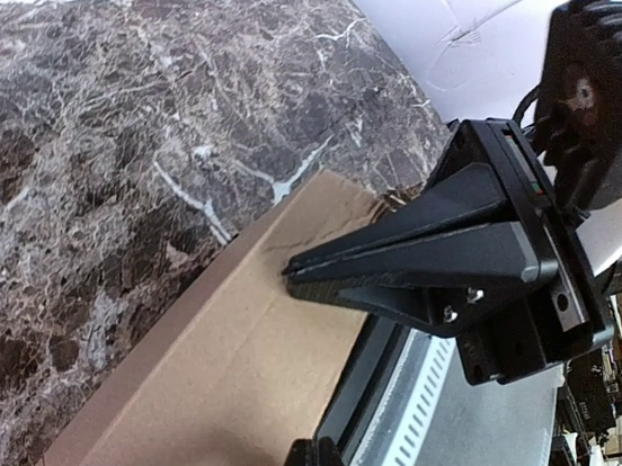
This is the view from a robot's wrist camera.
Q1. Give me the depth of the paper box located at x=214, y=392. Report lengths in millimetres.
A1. 102

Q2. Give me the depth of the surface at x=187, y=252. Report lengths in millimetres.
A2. 219

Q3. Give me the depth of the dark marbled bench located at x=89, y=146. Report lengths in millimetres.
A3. 196

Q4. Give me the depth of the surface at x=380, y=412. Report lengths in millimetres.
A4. 270

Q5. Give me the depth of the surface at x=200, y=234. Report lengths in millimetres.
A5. 229

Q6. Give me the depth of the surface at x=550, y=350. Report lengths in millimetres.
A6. 119

